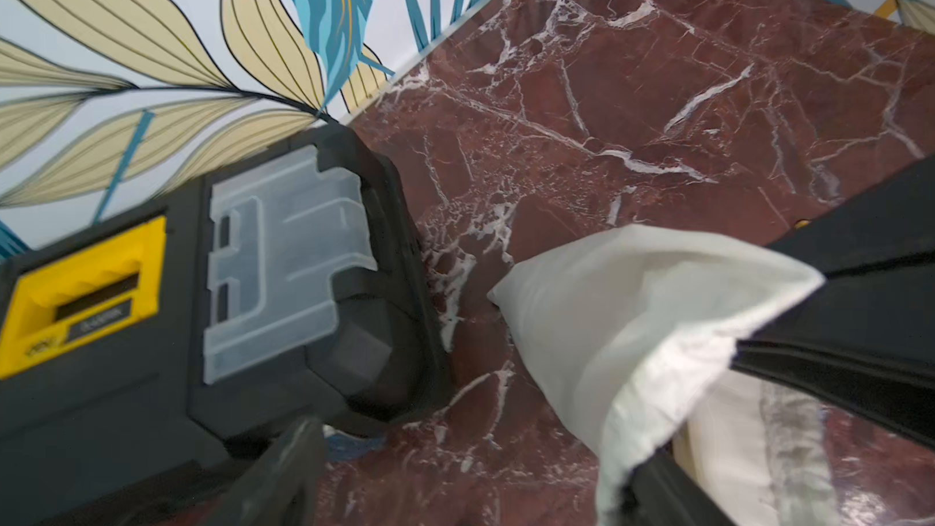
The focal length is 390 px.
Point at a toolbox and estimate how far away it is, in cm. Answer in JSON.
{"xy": [118, 366], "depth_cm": 22.8}
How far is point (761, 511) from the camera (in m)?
0.16
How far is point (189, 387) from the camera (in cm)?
21.3
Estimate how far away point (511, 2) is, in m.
0.58
